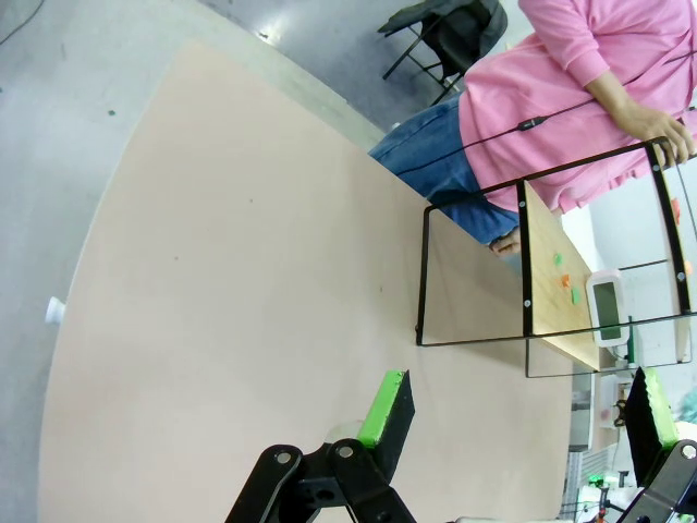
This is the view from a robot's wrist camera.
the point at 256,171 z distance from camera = 426 millimetres.
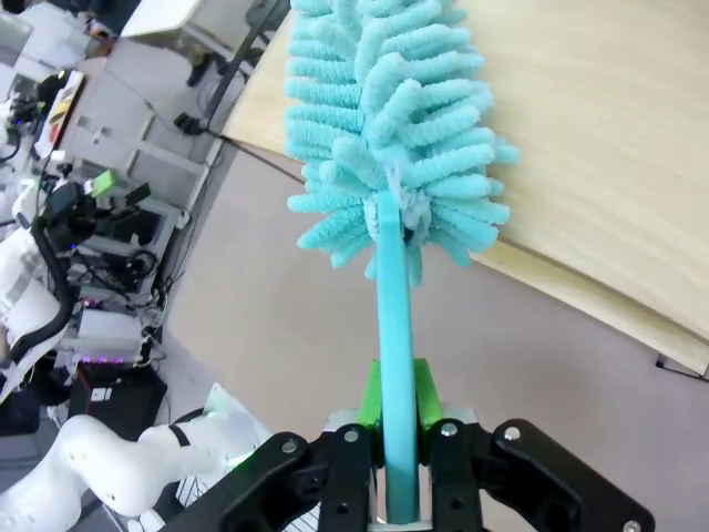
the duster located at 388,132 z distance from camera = 135 millimetres.
